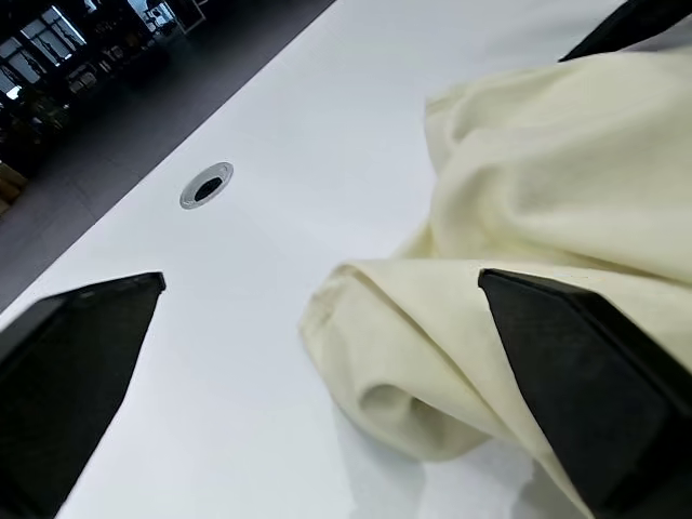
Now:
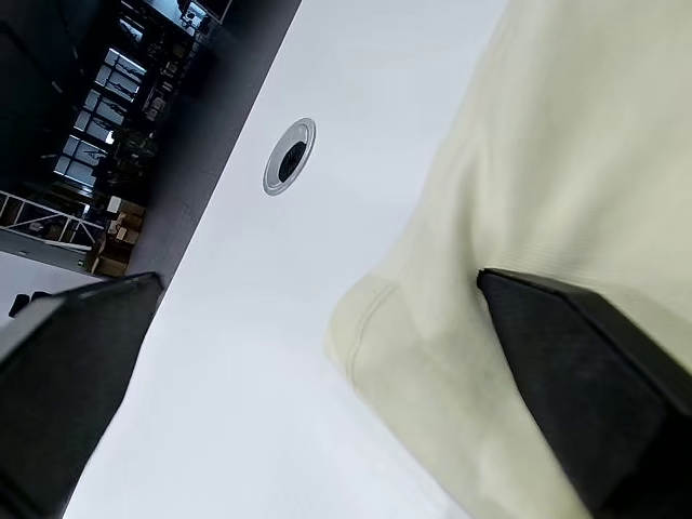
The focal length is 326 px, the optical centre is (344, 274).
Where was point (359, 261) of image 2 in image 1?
[236, 274]
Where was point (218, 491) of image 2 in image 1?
hidden
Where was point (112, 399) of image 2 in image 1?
on the gripper
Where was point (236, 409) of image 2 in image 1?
hidden
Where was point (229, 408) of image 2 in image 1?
hidden
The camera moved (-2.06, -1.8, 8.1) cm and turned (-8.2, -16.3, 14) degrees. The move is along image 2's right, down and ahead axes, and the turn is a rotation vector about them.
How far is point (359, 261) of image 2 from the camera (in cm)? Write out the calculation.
Same point in image 1: (236, 274)
Lens distortion: small
With the camera's turn undone = (236, 274) rotated by (8.2, 16.3, -14) degrees = (329, 242)
Parallax in x = 329 - 359 = -30 px
Pixels from centre = 329 - 344 = -15 px
Depth = (focal length × move right - pixels from centre × move ahead) / parallax = (326 × (-2.06) - (-15) × 8.1) / (-30) = (-671.56 - (-121.5)) / (-30) = -550.06 / (-30) = 18.3 cm
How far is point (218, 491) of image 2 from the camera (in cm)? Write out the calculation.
Same point in image 1: hidden, so can't triangulate
Estimated depth ≈ 21.0 cm
